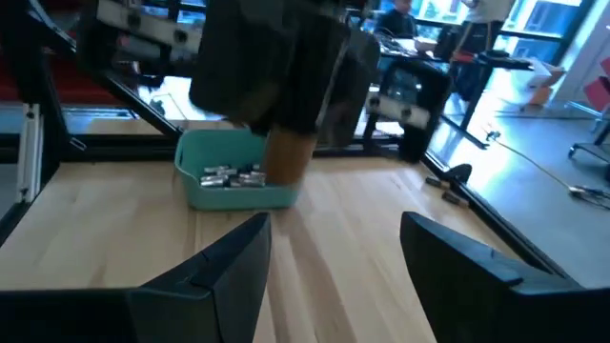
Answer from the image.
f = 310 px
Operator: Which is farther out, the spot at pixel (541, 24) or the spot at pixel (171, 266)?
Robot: the spot at pixel (541, 24)
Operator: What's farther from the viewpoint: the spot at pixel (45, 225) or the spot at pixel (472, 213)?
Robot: the spot at pixel (472, 213)
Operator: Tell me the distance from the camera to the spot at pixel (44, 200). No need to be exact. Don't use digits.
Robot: forty-five centimetres
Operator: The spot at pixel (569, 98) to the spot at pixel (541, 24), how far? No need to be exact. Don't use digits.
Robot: one hundred twelve centimetres
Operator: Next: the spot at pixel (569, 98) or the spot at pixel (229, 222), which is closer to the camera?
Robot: the spot at pixel (229, 222)
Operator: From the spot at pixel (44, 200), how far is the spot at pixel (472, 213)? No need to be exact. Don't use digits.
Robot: seventy-one centimetres
